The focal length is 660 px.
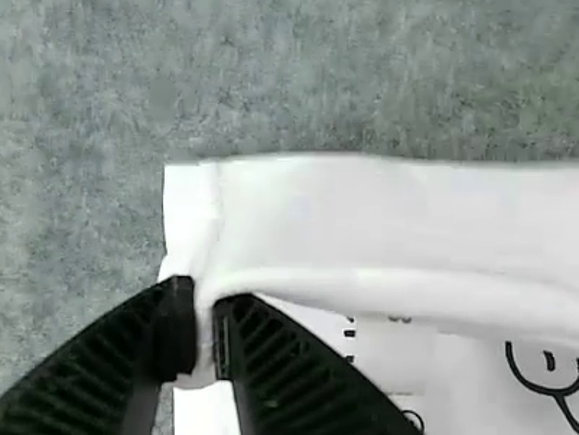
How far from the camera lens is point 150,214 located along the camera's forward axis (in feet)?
0.788

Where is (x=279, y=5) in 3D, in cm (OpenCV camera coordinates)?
(-0.4, -8.0, 24.5)

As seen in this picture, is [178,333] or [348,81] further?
[348,81]

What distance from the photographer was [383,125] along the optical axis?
24.4 centimetres

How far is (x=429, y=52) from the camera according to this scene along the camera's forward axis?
0.245 metres

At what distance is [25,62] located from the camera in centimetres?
24.1

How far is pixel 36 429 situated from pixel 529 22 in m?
0.223

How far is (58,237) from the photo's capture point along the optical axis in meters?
0.238

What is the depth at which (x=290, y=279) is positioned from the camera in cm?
14.1

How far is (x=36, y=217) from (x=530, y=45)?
7.54 inches

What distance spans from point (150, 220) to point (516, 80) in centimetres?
14.2

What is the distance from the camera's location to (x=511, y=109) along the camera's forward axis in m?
0.244

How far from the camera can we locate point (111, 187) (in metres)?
0.240

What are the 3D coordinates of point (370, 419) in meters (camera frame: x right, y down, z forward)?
(0.011, 0.027, 0.092)

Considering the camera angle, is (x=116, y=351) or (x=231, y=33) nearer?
(x=116, y=351)

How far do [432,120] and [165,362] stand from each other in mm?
159

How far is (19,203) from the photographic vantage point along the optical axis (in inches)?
9.37

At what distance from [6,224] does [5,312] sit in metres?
0.032

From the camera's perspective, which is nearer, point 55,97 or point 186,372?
point 186,372

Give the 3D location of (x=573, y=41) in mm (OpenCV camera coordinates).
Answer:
(102, -64, 246)
